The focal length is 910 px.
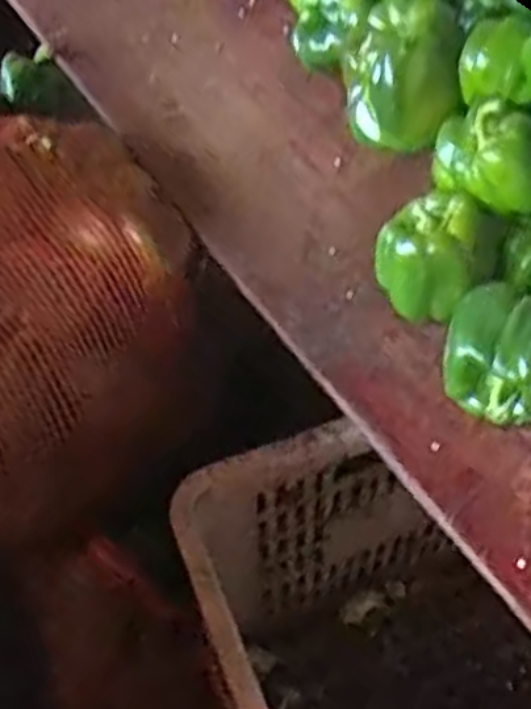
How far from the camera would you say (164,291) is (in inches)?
27.28

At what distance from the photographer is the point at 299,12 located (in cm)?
82.3

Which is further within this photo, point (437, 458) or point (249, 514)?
point (249, 514)

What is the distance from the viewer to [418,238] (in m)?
0.60

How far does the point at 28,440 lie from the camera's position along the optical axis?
0.62m

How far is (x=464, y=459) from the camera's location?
56.7 centimetres

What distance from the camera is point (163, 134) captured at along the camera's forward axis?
0.77m

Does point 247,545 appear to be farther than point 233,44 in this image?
No

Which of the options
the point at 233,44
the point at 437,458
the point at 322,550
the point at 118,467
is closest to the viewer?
the point at 437,458

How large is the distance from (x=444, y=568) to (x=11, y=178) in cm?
51.5

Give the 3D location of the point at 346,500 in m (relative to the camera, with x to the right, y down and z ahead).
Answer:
(0.066, 0.119, 0.735)

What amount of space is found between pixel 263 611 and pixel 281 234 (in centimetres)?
33.2

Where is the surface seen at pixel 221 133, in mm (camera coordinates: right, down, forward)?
(-34, -177, 773)

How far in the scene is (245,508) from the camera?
0.67 metres

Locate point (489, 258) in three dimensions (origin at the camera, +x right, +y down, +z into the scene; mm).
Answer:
(151, -64, 618)

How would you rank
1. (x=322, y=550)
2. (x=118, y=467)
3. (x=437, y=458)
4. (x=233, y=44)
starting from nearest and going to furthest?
(x=437, y=458)
(x=118, y=467)
(x=322, y=550)
(x=233, y=44)

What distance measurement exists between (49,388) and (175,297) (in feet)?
0.40

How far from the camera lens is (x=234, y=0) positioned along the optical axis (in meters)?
0.89

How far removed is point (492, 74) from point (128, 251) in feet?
0.95

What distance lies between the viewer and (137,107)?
0.79 m

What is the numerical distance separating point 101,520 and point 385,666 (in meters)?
0.32

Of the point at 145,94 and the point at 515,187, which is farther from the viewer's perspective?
the point at 145,94

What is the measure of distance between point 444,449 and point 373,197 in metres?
0.24
